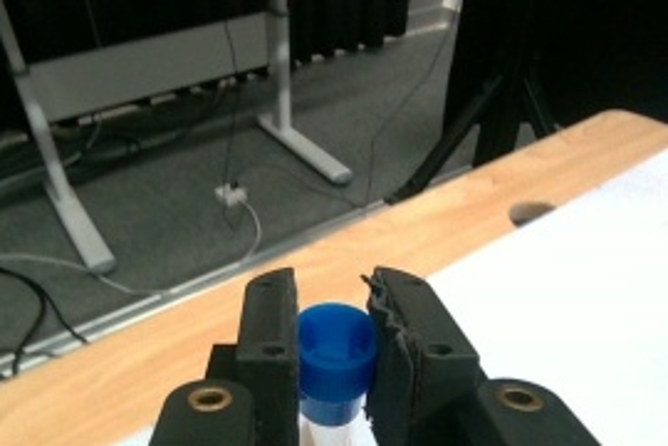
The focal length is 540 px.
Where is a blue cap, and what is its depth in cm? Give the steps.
Location: (335, 328)
Edge pixels: (337, 303), (337, 424)
Span in pixels = 424 − 303 = 121 px
Physical span ≈ 2.3 cm
Distance = focal length × physical span ÷ span in pixels = 540 × 2.3 ÷ 121 = 10.3 cm
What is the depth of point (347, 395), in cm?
9.5
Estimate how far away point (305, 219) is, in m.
1.50
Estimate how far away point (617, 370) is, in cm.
30.3
